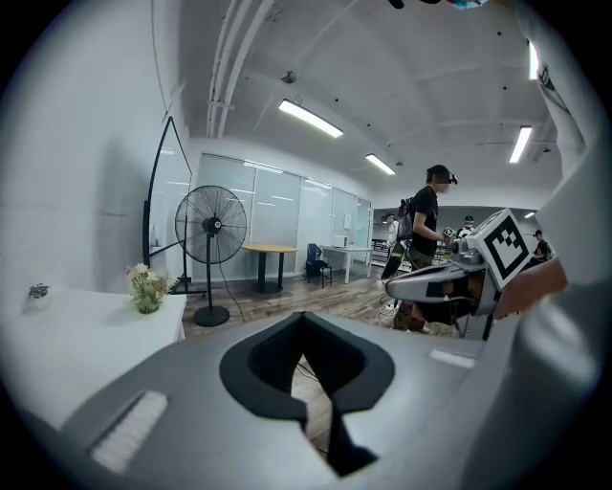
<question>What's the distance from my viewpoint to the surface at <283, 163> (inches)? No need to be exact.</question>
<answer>Depth: 120 inches.</answer>
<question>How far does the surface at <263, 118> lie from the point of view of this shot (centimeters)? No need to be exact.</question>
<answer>It's about 250 centimeters away.</answer>
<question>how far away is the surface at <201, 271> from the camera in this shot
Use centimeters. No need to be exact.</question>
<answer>235 centimeters or so.</answer>
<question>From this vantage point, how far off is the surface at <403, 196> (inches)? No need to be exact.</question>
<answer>Somewhere near 166 inches.</answer>
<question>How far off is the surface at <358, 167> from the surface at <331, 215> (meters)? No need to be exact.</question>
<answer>Just about 1.96 meters.</answer>
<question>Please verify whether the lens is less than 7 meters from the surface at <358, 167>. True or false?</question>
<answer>True</answer>
